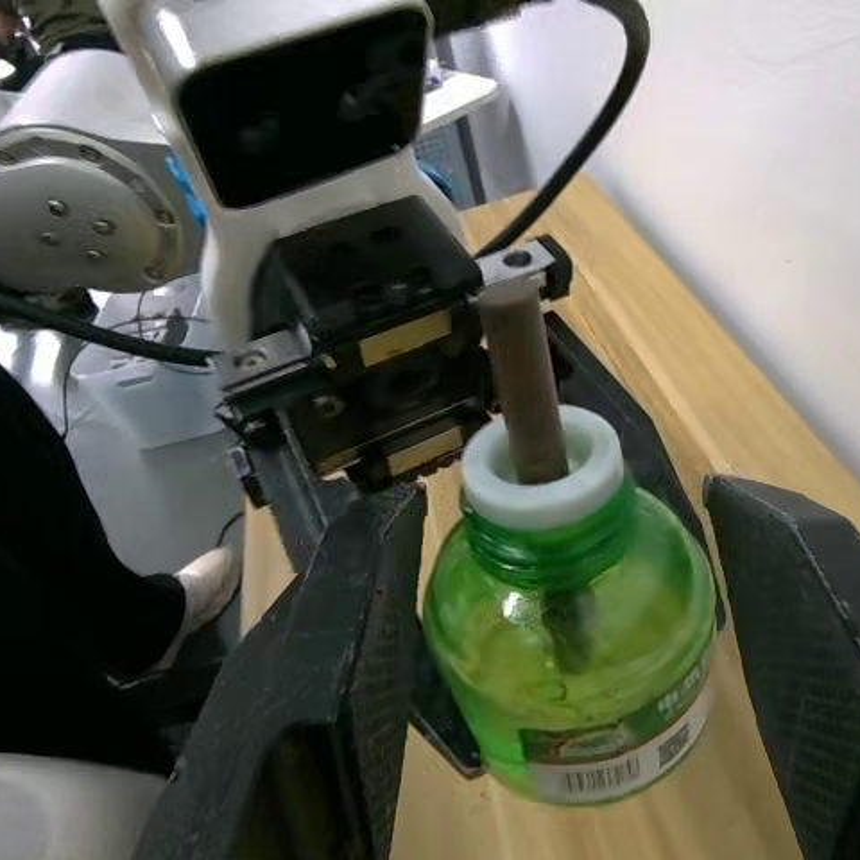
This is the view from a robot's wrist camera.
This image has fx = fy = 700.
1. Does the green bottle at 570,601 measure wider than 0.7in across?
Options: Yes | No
Yes
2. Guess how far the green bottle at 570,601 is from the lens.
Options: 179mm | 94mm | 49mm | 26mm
94mm
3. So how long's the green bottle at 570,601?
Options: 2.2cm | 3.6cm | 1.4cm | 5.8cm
5.8cm
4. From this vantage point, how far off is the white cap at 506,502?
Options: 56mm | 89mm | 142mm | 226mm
89mm
